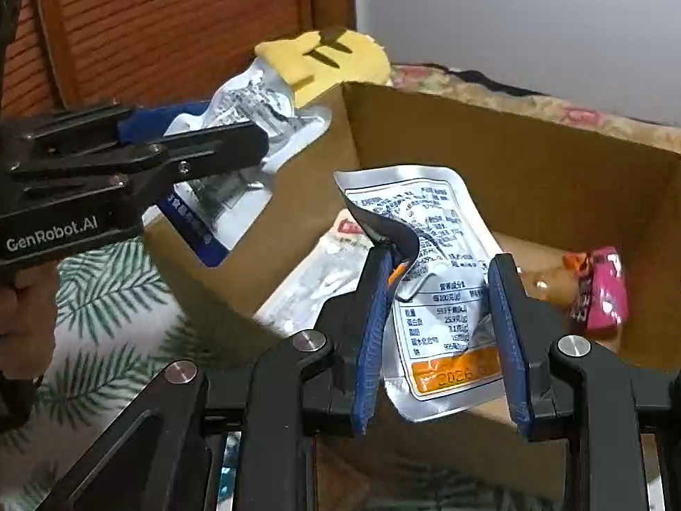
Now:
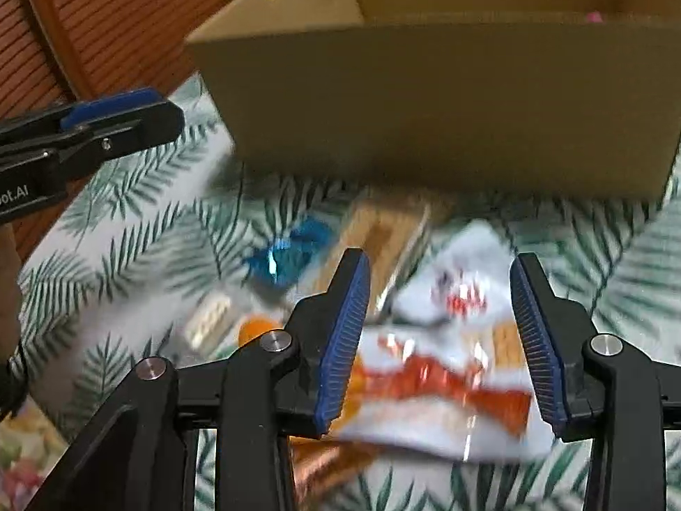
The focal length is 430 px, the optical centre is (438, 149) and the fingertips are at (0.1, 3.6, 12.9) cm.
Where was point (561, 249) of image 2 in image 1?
out of view
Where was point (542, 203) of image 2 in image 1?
[483, 492]
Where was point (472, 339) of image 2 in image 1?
out of view
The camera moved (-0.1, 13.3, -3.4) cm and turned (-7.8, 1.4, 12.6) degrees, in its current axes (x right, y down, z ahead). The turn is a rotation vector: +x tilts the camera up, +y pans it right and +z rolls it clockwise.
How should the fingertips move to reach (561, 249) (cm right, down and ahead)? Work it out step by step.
Same point in image 1: out of view, so can't triangulate
Depth: about 23.3 cm
Right of the camera: about 7.0 cm
Down from the camera: about 5.6 cm
Offset = (right, down, depth) - fingertips = (7.0, 5.6, 23.3) - (0.1, 3.6, 12.9) = (6.9, 2.0, 10.4) cm
Between the fingers? no
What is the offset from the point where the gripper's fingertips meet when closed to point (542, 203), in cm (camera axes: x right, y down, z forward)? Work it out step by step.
Same point in image 1: (483, 492)
Lens distortion: too large to triangulate
Depth: about 25.9 cm
Right of the camera = (x - centre x) * depth / focal length = (542 - 438) * 25.9 / 430 = 6.3 cm
Down from the camera = (y - centre y) * depth / focal length = (203 - 149) * 25.9 / 430 = 3.3 cm
Offset = (right, down, depth) - fingertips = (6.3, 3.3, 25.9) - (0.1, 3.6, 12.9) = (6.2, -0.3, 13.0) cm
Between the fingers? no
